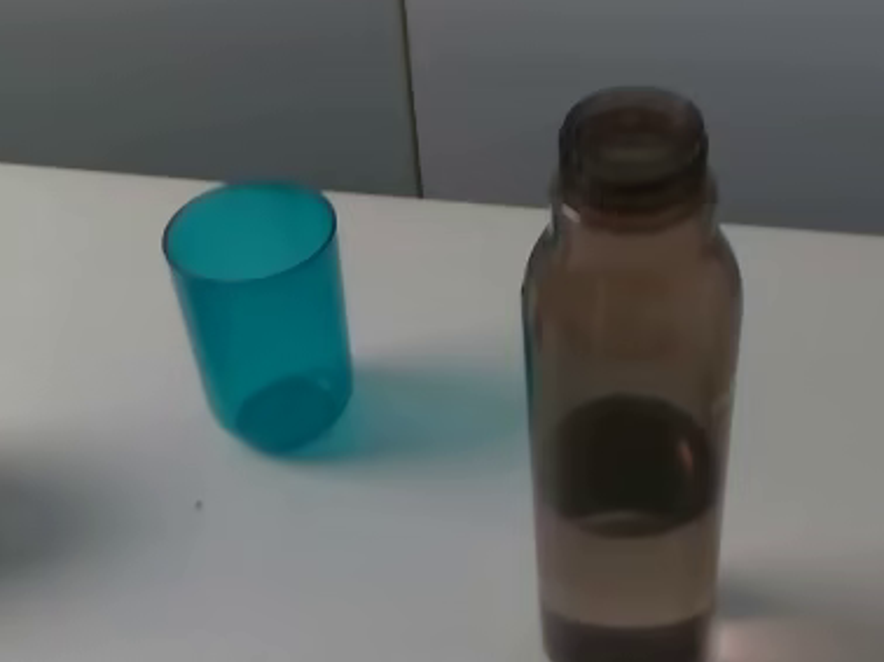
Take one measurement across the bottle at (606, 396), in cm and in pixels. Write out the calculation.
Actual size ≈ 6.0 cm
Opposite edges: (529, 396), (730, 396)
Apparent size = 730 − 529 = 201 px
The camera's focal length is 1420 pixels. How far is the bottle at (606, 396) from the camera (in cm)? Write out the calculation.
Depth = focal length × actual size ÷ apparent size = 1420 × 6.0 ÷ 201 = 42.4 cm
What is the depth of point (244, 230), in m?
0.61
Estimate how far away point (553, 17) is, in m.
0.80
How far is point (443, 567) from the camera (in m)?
0.56
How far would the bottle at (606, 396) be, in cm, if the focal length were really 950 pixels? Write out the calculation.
Depth = focal length × actual size ÷ apparent size = 950 × 6.0 ÷ 201 = 28.4 cm
